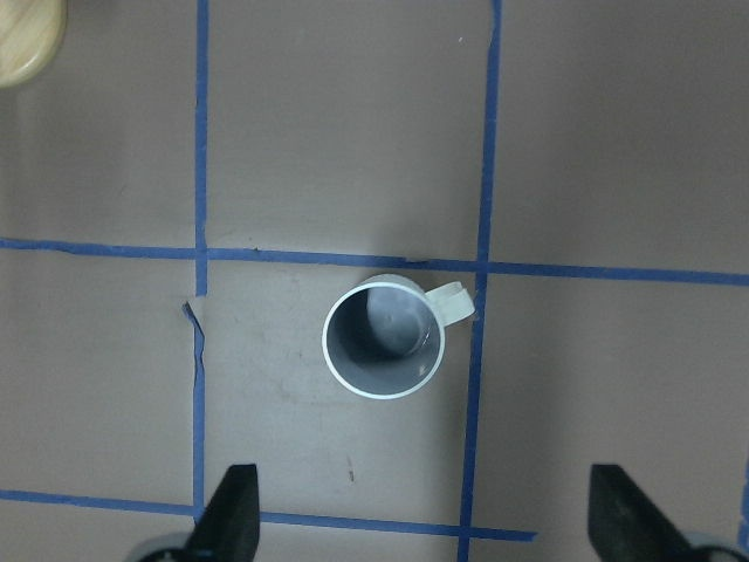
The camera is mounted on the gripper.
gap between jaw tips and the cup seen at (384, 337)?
about 0.251 meters
